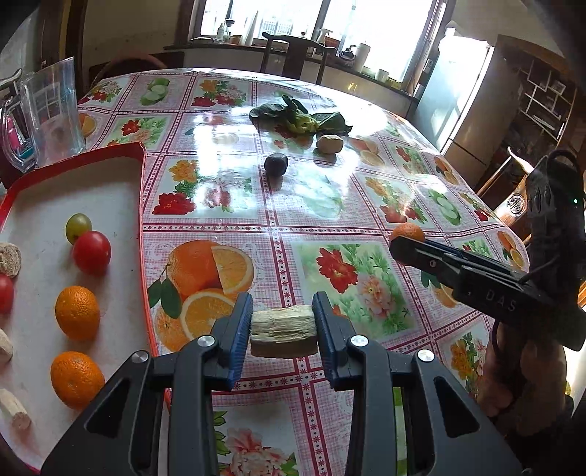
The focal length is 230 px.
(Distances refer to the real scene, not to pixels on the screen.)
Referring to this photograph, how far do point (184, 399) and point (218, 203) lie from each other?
0.577ft

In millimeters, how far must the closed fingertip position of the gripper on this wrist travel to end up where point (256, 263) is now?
47

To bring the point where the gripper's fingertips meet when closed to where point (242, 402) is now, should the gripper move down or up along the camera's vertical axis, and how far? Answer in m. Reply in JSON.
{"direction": "down", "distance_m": 0.059}

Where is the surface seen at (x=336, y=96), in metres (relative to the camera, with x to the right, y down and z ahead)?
(0.133, -0.345, 0.451)

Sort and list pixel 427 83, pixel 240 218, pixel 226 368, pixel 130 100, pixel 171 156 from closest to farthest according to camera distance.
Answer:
pixel 226 368 < pixel 240 218 < pixel 171 156 < pixel 130 100 < pixel 427 83

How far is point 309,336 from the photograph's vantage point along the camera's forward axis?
102 millimetres

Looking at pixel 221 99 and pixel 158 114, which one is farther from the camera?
pixel 221 99

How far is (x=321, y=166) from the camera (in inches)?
11.28

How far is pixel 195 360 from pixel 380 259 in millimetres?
187

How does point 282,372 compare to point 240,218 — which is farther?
point 240,218

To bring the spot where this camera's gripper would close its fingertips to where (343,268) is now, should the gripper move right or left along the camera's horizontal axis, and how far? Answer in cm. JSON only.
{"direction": "right", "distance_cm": 5.3}

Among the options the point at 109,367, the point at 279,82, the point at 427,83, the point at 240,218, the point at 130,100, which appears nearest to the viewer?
the point at 109,367

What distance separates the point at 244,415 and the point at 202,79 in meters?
0.493

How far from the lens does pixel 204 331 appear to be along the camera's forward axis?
12.8 cm

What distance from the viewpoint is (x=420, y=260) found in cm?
13.5

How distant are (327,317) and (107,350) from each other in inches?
5.34

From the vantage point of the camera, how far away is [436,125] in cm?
116.0

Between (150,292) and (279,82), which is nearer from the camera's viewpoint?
(150,292)

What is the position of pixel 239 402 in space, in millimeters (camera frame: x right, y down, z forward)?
(-24, 94, 104)

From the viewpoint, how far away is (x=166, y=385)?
6.1cm

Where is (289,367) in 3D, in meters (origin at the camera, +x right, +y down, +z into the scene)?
(0.005, 0.079, 0.125)

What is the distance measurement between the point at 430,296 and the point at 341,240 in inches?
4.36

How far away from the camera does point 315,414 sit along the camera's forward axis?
0.351 feet

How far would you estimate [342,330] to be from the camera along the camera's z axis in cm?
8.6

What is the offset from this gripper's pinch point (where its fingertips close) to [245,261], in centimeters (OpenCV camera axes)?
(-2.7, -1.9, 3.8)

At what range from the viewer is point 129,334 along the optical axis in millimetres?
110
